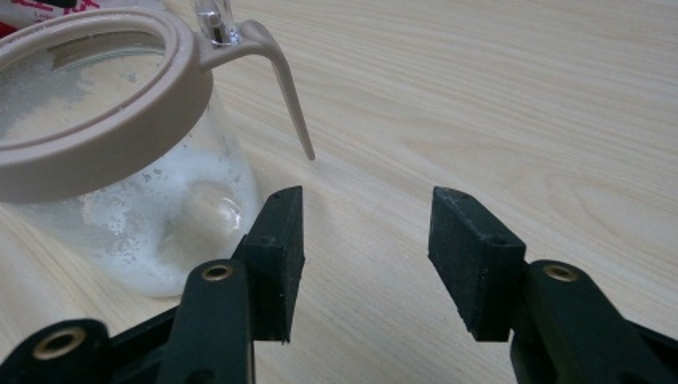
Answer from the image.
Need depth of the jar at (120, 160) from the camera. 9.4 cm.
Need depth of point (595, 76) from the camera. 22.6 cm.
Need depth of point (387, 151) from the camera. 20.0 cm.
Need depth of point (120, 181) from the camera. 9.9 cm.
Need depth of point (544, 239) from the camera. 15.9 cm.
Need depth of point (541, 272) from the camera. 6.7 cm.
